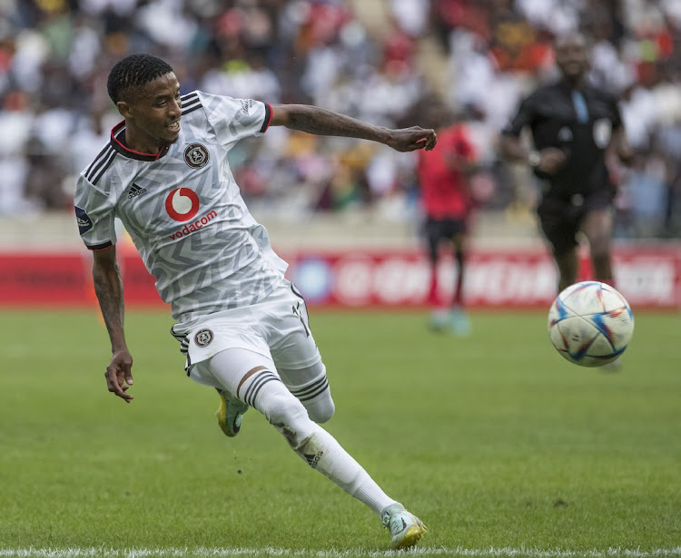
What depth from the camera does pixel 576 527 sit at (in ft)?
37.2

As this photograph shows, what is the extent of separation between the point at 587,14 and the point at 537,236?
466 inches

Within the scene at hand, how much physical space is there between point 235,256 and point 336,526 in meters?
1.39

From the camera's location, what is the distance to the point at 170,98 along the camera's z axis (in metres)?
11.0

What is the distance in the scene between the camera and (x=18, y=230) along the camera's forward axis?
41.9 meters

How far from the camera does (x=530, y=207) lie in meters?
43.4

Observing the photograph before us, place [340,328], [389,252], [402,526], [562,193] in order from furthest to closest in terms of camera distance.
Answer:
[389,252] → [340,328] → [562,193] → [402,526]

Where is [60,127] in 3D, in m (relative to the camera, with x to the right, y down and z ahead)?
(-5.14, -2.78, 44.25)

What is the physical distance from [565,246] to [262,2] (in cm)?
2871

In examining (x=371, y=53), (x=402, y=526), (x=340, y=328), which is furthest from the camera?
(x=371, y=53)

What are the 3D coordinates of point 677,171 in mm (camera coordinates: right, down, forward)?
(6150, -1954, 44000)

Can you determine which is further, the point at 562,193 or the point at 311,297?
the point at 311,297

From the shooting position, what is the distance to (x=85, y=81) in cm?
4641

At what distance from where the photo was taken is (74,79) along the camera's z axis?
153ft

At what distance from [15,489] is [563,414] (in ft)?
22.7

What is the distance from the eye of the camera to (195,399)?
2150 centimetres

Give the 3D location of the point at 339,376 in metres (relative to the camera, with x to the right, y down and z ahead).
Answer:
(-0.01, 0.99, 24.41)

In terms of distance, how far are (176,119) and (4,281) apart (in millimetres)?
31554

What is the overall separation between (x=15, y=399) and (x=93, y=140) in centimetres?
2187

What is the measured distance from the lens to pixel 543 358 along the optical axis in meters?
27.7

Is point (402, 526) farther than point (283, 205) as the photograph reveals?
No

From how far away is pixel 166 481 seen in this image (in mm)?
14039
